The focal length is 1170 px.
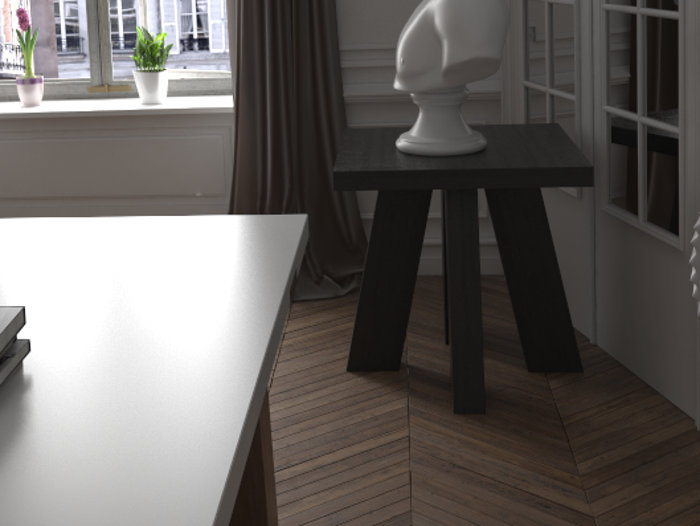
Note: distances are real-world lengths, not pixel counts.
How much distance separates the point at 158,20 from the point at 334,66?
12.8 feet

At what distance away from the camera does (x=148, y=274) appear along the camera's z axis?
2522 mm

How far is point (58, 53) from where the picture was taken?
8327mm

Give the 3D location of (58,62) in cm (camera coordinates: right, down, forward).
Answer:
(-213, -145, 835)

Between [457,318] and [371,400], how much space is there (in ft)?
1.27

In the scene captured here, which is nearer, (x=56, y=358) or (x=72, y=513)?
(x=72, y=513)

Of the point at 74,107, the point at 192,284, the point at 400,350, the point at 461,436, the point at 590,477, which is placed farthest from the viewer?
the point at 74,107

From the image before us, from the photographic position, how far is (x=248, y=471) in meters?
2.71

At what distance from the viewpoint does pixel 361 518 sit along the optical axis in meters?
3.08

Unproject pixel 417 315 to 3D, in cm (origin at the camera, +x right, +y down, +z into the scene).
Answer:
(25, 19, 456)

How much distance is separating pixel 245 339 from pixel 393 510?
1.14 meters

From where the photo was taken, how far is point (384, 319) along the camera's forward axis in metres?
3.97

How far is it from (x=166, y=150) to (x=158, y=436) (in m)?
3.71

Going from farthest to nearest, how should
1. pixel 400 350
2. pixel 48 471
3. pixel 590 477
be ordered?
pixel 400 350 > pixel 590 477 > pixel 48 471

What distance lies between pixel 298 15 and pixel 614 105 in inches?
54.9

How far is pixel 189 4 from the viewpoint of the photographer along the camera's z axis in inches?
327

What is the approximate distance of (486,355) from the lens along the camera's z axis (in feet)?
13.6

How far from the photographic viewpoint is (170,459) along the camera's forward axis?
5.49ft

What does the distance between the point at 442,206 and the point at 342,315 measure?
0.76m

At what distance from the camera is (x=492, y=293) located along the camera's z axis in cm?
480

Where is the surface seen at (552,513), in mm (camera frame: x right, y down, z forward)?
(494, 608, 3112)

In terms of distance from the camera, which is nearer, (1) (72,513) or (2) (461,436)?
(1) (72,513)
